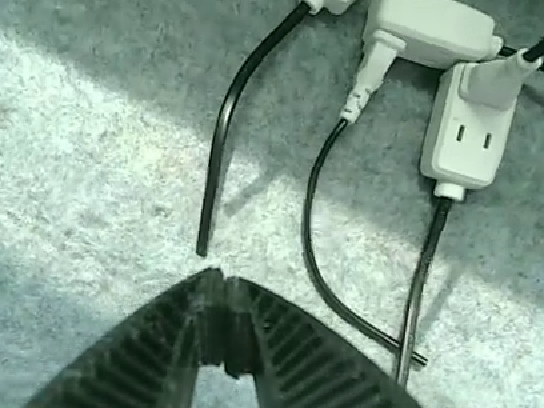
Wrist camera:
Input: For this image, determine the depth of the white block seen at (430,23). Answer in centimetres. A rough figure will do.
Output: 24 centimetres
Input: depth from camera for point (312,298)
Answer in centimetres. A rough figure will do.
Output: 26 centimetres
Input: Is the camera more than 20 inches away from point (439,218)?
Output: nope
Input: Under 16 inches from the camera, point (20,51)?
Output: yep
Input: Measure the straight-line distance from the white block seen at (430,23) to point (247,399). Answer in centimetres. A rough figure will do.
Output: 17 centimetres
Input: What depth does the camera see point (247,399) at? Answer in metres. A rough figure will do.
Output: 0.25 metres
